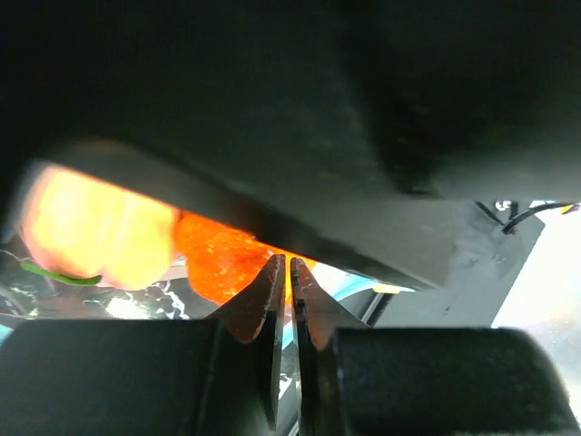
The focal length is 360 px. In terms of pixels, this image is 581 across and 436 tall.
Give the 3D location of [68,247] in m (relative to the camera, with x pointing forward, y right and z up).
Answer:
(0.140, -0.089, -0.011)

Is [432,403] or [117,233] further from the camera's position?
[117,233]

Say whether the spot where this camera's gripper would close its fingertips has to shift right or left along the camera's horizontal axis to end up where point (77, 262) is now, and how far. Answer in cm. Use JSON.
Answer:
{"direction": "left", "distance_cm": 8.5}

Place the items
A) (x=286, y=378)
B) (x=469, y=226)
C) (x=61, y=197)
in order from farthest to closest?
(x=469, y=226) > (x=286, y=378) > (x=61, y=197)

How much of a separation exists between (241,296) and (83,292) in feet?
0.682

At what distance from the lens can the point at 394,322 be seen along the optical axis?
33.1cm

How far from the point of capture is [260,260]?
14.7 centimetres

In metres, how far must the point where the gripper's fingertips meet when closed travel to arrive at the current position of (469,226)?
0.271

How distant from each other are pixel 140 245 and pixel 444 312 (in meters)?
0.299

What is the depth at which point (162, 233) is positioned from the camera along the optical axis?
0.519ft

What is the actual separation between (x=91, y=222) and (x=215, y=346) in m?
0.125

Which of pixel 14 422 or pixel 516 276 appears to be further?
pixel 516 276

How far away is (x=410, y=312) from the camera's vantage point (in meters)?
0.335

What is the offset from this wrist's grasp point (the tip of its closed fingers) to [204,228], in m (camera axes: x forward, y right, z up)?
(0.005, -0.036, 0.016)

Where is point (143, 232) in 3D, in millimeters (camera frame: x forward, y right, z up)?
(153, -64, -5)

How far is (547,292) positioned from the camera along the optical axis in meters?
0.392

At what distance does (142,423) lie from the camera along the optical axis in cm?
2.9

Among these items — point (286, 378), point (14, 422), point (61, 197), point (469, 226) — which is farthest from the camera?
point (469, 226)

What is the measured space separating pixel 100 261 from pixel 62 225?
0.020 meters

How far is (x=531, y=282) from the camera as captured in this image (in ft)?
1.254

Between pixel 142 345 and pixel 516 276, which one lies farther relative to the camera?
pixel 516 276

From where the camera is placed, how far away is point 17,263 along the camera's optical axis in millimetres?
240

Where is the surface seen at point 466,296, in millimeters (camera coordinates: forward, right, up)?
(353, 175, -76)

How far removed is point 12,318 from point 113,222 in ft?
0.538

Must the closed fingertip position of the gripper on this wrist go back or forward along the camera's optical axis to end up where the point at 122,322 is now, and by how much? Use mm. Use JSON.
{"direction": "back", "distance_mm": 115}

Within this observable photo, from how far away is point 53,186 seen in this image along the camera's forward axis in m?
0.137

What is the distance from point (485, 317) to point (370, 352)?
382 millimetres
